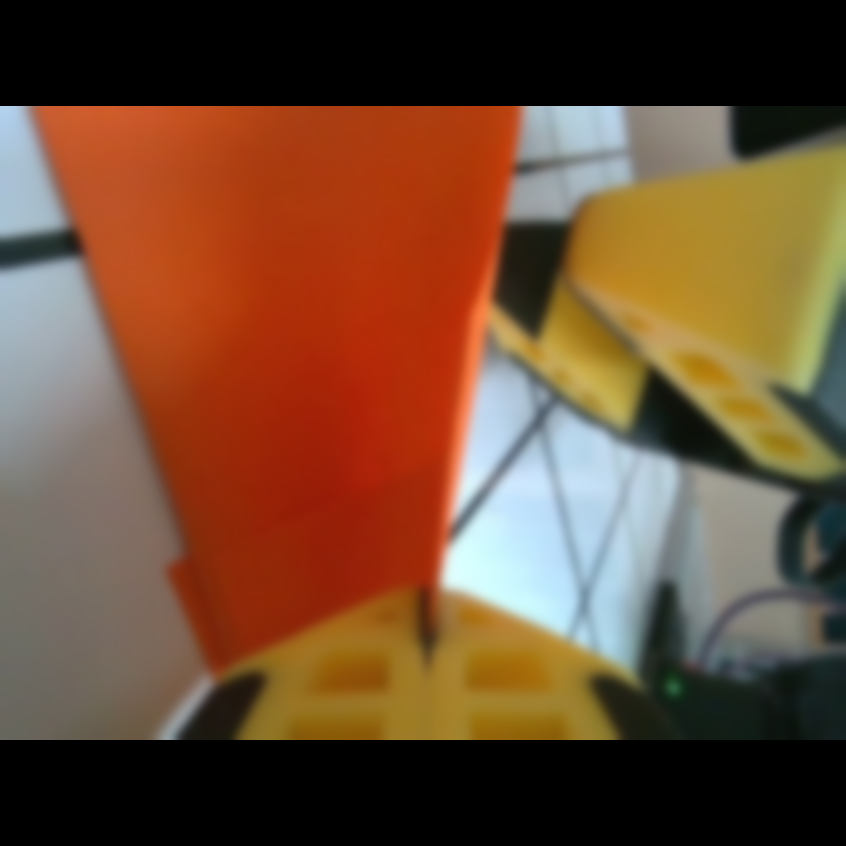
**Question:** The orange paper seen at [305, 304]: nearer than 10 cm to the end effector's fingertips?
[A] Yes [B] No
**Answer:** A

